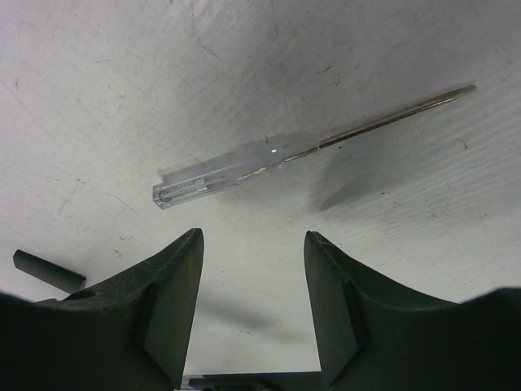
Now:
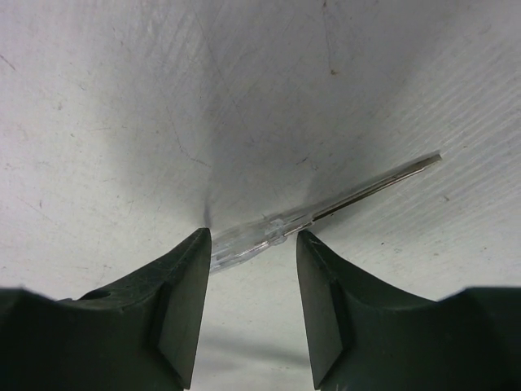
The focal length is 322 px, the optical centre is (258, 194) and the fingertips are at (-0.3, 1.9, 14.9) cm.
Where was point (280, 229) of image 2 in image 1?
[281, 153]
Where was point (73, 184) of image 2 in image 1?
[60, 61]
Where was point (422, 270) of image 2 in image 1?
[414, 233]
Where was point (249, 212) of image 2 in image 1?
[251, 129]
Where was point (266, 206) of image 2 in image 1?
[272, 124]
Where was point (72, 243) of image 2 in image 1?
[45, 143]
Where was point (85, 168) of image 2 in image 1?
[76, 39]
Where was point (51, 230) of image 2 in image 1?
[25, 122]
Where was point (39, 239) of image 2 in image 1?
[8, 132]
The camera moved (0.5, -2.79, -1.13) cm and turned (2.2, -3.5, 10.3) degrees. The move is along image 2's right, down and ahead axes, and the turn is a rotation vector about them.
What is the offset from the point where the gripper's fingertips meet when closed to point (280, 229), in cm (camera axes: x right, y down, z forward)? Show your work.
In image 1: (281, 153)
Lens distortion: small
With the camera's turn undone = (281, 153) rotated by (-2.2, 3.5, -10.3) degrees = (294, 160)
Shift in y = 160 - 229 = -69 px
Pixels from centre = 160 - 194 = -34 px
Depth = (focal length · move down - pixels from centre · move ahead) / shift = (322 · (-2.79) - (-34) · (-1.13)) / (-69) = (-898.38 - 38.42) / (-69) = -936.8 / (-69) = 13.6 cm
Right of the camera = (x - centre x) · depth / focal length = (280 - 258) · 13.6 / 322 = 0.9 cm
Down from the camera = (y - centre y) · depth / focal length = (229 - 194) · 13.6 / 322 = 1.5 cm
Offset = (right, down, depth) - fingertips = (0.9, 1.5, 13.6) - (-0.3, 1.9, 14.9) = (1.2, -0.4, -1.3) cm
Between the fingers? maybe
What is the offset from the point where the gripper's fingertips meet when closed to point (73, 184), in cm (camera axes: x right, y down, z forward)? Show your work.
In image 1: (60, 61)
Lens distortion: small
With the camera's turn undone = (60, 61) rotated by (-2.2, 3.5, -10.3) degrees = (70, 113)
Shift in y = 113 - 184 = -71 px
Pixels from centre = 113 - 194 = -81 px
Depth = (focal length · move down - pixels from centre · move ahead) / shift = (322 · (-2.79) - (-81) · (-1.13)) / (-71) = (-898.38 - 91.53) / (-71) = -989.91 / (-71) = 13.9 cm
Right of the camera = (x - centre x) · depth / focal length = (73 - 258) · 13.9 / 322 = -8.0 cm
Down from the camera = (y - centre y) · depth / focal length = (184 - 194) · 13.9 / 322 = -0.4 cm
Offset = (right, down, depth) - fingertips = (-8.0, -0.4, 13.9) - (-0.3, 1.9, 14.9) = (-7.7, -2.3, -1.0) cm
Between the fingers? no
